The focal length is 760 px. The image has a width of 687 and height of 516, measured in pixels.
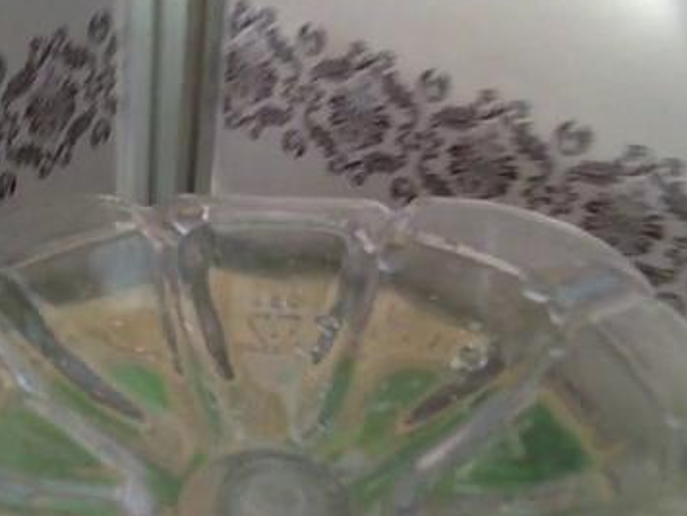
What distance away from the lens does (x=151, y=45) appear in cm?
34.4

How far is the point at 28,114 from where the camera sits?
1.024ft

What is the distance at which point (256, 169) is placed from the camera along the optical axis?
0.394 meters

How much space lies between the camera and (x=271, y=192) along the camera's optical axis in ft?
1.302

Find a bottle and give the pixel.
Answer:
(273, 499)

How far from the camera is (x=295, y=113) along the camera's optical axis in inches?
14.33

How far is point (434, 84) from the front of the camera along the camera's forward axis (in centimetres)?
32.3

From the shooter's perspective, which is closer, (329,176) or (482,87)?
(482,87)

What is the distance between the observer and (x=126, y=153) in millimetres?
384

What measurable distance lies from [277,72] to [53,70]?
0.339 ft

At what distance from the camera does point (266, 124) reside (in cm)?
37.6

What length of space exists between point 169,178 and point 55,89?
0.297 feet

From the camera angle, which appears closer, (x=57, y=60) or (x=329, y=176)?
(x=57, y=60)

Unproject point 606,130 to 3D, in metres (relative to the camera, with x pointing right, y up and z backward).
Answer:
(0.100, 0.049, -0.301)

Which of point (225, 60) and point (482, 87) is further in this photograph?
point (225, 60)

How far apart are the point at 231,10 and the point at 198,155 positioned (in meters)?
0.082

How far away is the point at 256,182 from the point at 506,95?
0.143m

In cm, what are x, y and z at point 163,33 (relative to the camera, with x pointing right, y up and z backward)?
(-8.3, 10.4, -34.1)
